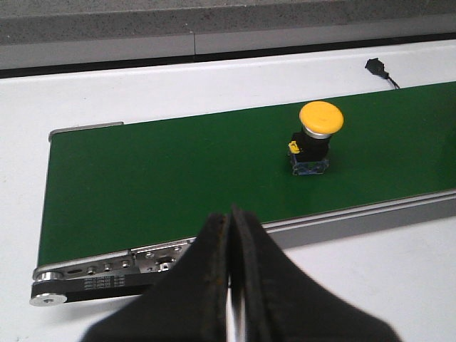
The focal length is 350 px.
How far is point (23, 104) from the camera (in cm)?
49.4
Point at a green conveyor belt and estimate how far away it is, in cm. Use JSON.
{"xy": [138, 184], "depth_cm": 34.5}
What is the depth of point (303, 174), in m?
0.356
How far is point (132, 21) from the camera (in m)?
0.491
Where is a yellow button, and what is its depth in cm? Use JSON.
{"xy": [318, 115], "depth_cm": 31.5}
